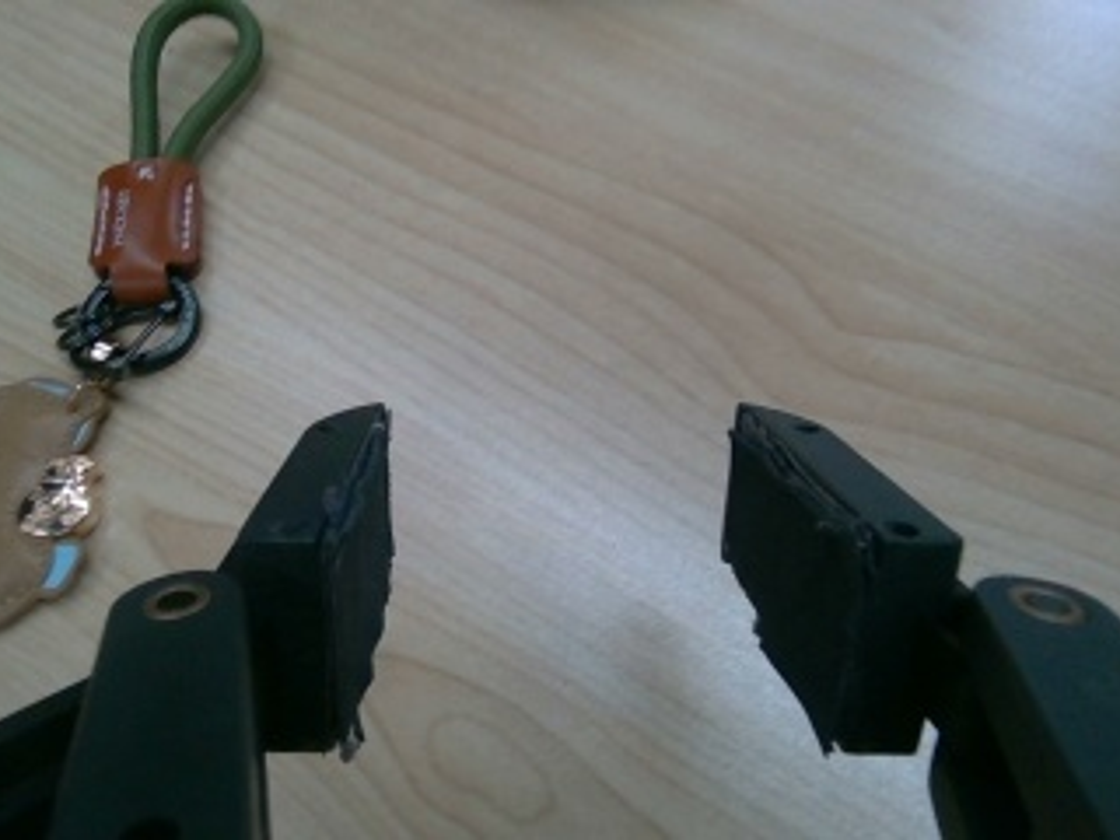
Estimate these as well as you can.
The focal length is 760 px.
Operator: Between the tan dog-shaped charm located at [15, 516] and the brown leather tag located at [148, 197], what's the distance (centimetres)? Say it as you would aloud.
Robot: Eight centimetres.
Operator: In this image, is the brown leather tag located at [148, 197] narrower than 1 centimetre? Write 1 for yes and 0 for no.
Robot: 0
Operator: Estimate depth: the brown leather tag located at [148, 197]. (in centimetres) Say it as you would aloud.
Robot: Nineteen centimetres.
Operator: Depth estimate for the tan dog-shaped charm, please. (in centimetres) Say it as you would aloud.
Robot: Seventeen centimetres.
